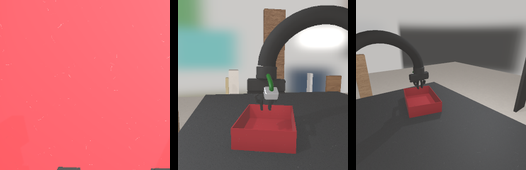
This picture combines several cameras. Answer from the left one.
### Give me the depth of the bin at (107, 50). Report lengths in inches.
6.8 inches.

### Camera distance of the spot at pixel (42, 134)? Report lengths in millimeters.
210 millimeters.

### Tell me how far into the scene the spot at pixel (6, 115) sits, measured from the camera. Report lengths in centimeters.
20.3 centimeters.

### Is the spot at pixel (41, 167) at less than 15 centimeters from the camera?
No.

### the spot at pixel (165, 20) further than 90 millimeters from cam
Yes.

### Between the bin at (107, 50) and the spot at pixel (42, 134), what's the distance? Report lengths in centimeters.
8.0 centimeters.

